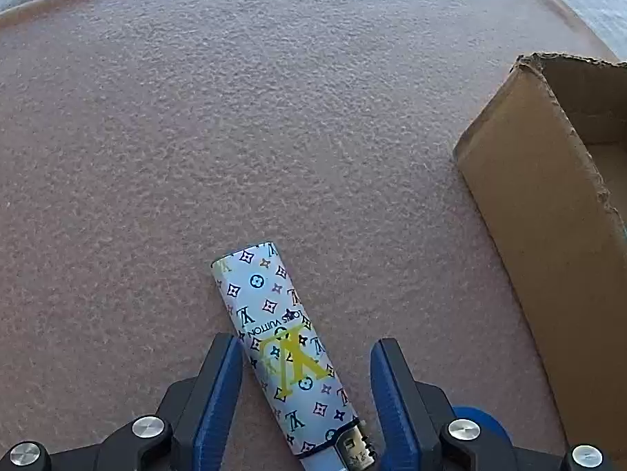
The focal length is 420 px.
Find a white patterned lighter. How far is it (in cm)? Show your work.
Pixel: (290, 363)
Opposite edges: (258, 382), (325, 350)
Size in pixels = sqrt((325 - 258)^2 + (382 - 350)^2) = 74 px
True size ≈ 2.3 cm
Depth = focal length * true size / size in pixels = 420 * 2.3 / 74 = 13.1 cm
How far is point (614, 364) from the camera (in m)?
0.111
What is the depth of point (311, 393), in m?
0.122
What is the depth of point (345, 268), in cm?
15.3
